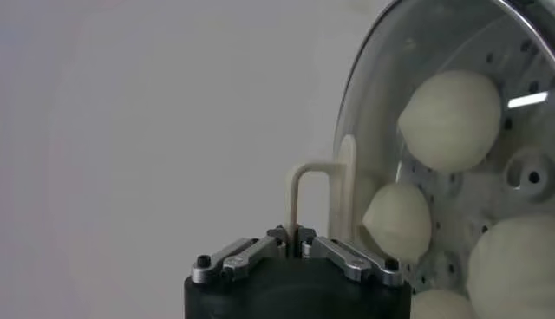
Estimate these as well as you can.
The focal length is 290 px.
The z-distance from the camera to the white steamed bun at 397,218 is 10.3in.
